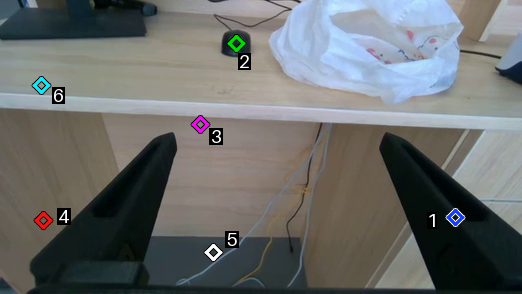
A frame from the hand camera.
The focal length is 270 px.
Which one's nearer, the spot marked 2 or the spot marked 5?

the spot marked 2

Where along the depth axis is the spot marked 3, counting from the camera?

~32.7 inches

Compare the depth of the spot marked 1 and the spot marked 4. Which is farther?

the spot marked 4

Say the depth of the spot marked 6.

~13.1 inches

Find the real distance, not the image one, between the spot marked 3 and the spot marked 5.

~22.8 inches

